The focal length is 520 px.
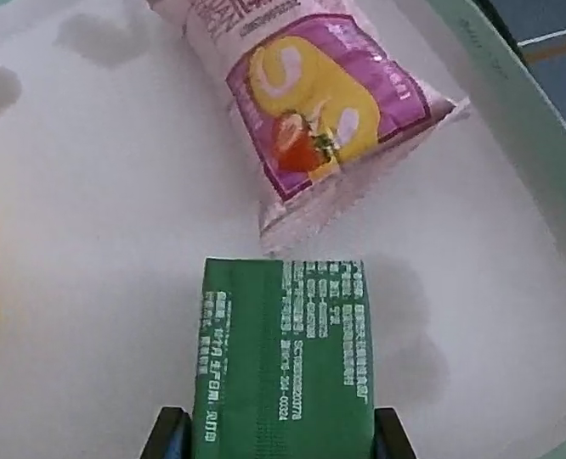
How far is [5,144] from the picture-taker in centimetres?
17.5

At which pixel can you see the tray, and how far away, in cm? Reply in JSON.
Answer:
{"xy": [520, 97], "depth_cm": 14.8}

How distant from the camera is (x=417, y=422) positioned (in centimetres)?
13.8

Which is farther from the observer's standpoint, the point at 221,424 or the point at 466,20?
the point at 466,20

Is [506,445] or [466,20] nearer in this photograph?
[506,445]

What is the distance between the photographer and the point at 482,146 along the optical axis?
165 mm

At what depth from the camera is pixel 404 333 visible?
0.146 meters

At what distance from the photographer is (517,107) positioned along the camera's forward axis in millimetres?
152

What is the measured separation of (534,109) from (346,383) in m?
0.101

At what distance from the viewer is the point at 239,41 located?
0.143m

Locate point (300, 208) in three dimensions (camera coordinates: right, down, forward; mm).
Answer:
(5, -6, 139)

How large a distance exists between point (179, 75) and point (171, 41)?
17mm

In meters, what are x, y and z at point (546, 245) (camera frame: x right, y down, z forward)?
(0.084, 0.004, 0.153)

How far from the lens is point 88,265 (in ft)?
0.516

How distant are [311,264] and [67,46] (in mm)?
139

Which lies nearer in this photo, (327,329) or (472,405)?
(327,329)

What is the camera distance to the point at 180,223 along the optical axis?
16.0 cm

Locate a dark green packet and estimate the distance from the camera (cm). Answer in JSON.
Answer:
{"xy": [287, 408], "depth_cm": 10.6}

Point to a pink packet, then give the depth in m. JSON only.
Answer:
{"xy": [312, 68], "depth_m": 0.134}

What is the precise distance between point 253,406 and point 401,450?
32 millimetres
